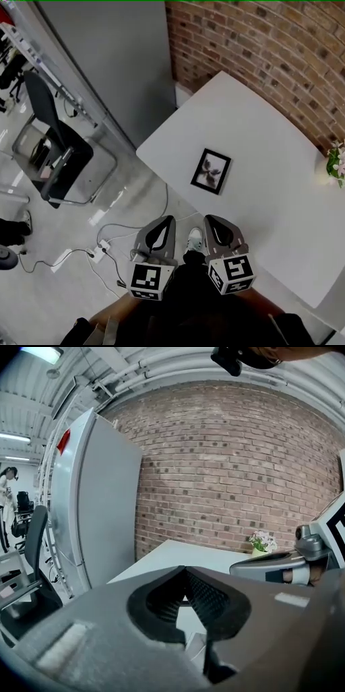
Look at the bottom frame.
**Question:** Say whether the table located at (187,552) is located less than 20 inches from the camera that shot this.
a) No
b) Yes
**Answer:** a

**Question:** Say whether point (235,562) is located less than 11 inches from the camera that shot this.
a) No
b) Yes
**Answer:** a

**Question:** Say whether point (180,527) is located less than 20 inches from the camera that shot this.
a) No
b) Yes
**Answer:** a

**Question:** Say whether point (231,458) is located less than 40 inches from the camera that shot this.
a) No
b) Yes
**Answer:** b

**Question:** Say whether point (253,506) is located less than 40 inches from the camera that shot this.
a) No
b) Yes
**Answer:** b

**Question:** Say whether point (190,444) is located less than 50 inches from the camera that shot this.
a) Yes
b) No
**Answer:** a

